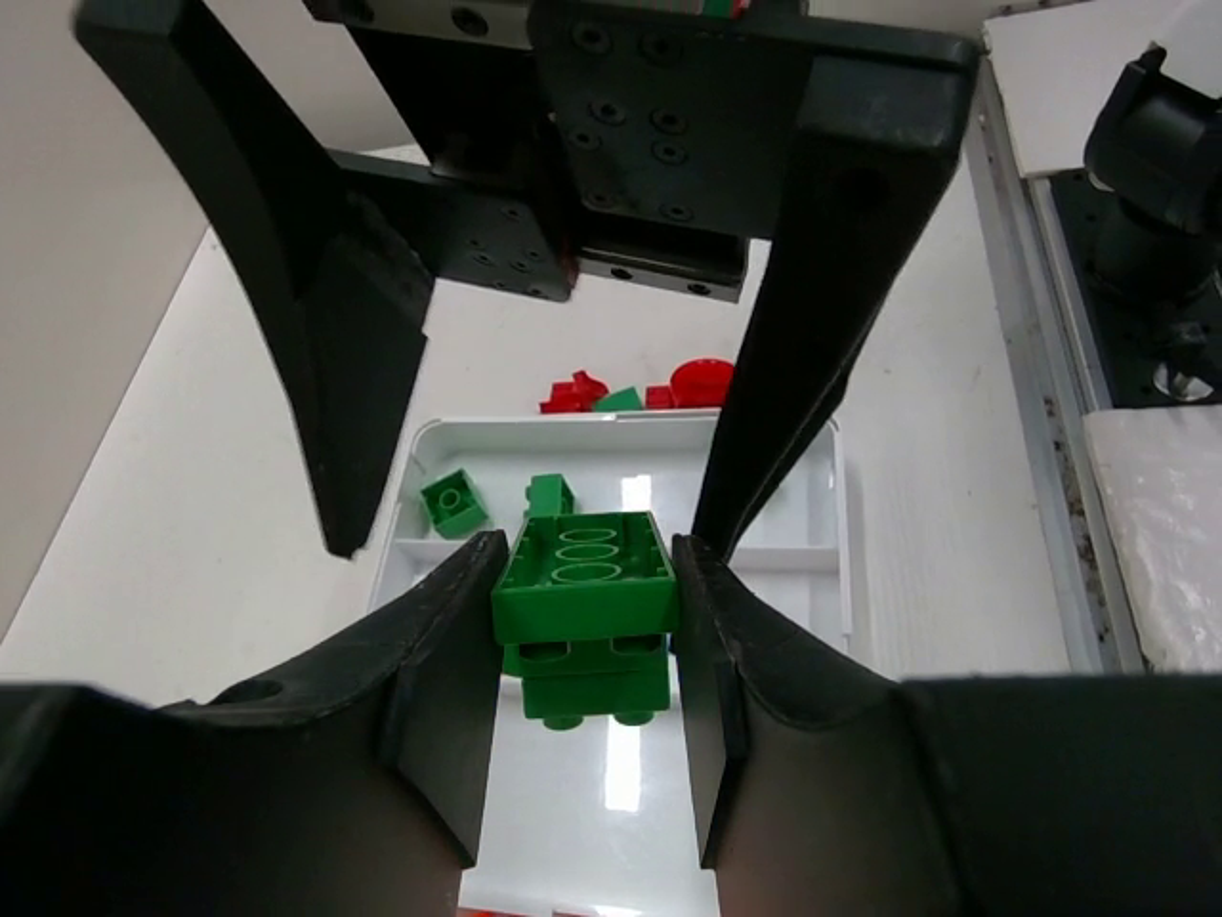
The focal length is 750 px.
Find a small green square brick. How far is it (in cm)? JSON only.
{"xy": [455, 511], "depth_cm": 46.7}
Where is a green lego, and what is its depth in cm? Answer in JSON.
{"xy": [625, 400], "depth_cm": 49.9}
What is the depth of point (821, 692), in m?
0.072
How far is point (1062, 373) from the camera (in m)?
0.459
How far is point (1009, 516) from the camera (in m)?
0.420
